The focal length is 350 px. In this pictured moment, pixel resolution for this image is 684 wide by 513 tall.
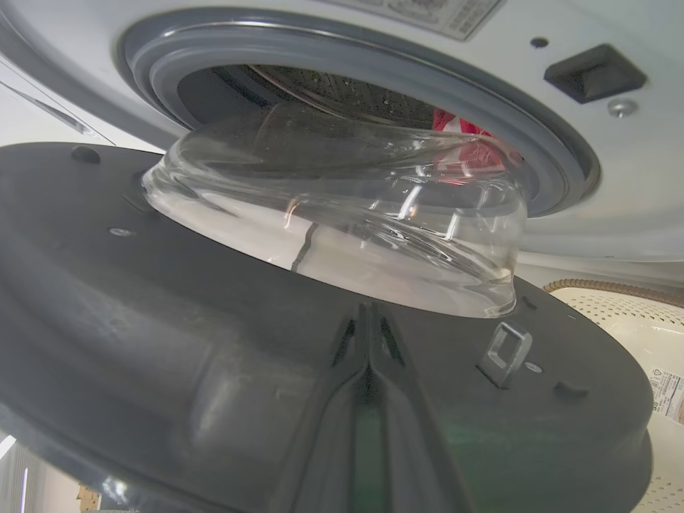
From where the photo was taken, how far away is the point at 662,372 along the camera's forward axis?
444mm

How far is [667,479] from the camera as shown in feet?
1.247

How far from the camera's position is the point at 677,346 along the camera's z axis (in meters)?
0.435

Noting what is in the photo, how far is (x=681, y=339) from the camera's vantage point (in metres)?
0.432

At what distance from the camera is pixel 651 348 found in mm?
464

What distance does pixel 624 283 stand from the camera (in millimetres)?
396

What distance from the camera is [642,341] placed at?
471mm
